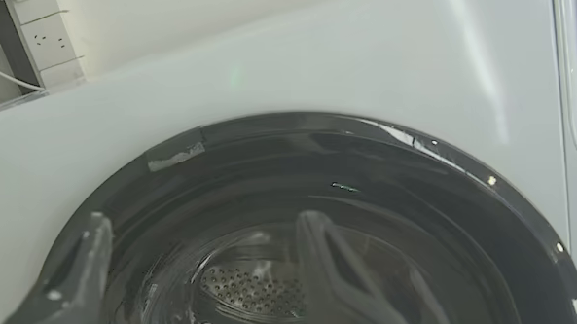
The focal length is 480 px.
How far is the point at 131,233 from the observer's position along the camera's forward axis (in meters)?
0.383

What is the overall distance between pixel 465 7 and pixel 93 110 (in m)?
0.301

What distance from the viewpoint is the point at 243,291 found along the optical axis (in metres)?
0.463

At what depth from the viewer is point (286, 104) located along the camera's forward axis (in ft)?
1.273

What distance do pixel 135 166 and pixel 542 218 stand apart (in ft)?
1.055

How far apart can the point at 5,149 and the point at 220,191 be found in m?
0.207

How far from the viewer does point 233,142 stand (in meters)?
0.371

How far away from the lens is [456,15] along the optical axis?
0.381 meters

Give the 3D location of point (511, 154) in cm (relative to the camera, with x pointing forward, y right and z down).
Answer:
(41.2, 17.6, -0.5)

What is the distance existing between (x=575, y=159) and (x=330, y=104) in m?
0.207

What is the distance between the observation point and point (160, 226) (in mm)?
384

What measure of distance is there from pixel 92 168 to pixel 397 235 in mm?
264

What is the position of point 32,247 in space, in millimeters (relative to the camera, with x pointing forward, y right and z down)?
(425, -246, 82)

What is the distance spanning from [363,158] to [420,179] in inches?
1.82

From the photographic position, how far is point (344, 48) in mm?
381

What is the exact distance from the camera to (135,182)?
0.378 m

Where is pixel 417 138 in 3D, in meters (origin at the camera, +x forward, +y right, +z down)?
(0.375, 0.094, -0.017)

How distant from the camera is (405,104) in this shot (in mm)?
390
